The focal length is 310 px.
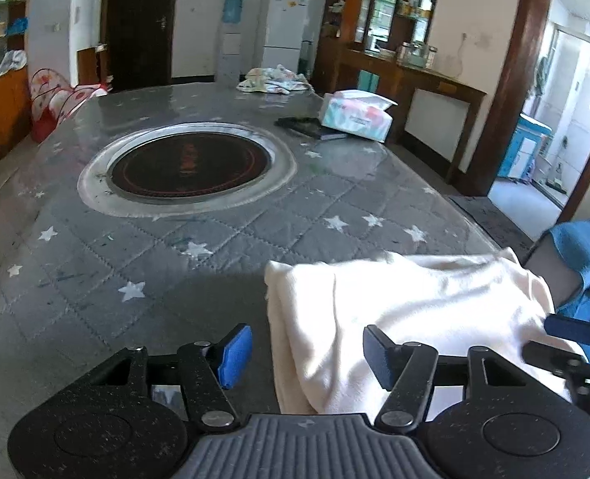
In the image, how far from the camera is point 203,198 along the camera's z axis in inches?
13.07

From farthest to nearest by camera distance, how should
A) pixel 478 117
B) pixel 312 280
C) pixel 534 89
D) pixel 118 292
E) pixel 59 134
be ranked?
1. pixel 534 89
2. pixel 478 117
3. pixel 59 134
4. pixel 118 292
5. pixel 312 280

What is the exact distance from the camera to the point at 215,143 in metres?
0.465

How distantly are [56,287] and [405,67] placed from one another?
5.679 ft

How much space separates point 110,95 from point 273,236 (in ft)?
2.701

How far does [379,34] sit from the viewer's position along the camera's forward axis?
327.2 cm

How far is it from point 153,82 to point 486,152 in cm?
411.5

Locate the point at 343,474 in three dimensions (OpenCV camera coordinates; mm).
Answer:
(8, 41, 41)

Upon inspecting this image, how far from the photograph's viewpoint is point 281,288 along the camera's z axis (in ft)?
0.608

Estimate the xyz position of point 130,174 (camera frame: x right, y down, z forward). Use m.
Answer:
(-0.221, -0.089, 0.364)

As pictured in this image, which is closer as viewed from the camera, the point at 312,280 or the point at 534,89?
the point at 312,280

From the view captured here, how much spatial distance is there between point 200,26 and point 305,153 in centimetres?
412.1

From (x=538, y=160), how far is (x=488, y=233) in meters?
1.952

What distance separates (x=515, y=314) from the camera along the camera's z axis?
210mm

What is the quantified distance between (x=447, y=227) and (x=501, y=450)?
13.50 inches

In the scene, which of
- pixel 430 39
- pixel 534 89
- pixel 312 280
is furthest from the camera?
pixel 534 89

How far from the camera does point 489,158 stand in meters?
1.792

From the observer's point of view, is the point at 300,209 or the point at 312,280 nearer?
the point at 312,280

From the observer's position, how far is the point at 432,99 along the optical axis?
6.926ft

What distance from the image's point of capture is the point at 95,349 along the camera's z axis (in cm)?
17.0

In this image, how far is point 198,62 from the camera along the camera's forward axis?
140.17 inches

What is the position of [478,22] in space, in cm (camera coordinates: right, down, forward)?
(125.5, -156.5, 145.6)

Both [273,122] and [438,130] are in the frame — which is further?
[438,130]
